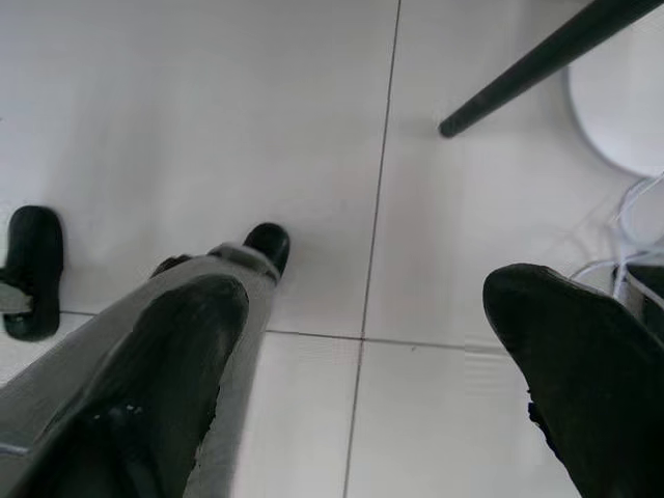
Q: Find the depth of pixel (x=75, y=221).
A: Its depth is about 59.1 centimetres.
Q: Calculate the distance from pixel (x=75, y=221) to pixel (x=298, y=365).
A: My estimate is 37.9 centimetres.
Q: Report the point-to-point distance between pixel (x=355, y=458) and pixel (x=368, y=234).
A: It comes to 33.6 centimetres.
Q: What's the distance to pixel (x=355, y=458) from the camera position?
A: Close to 63.1 centimetres.
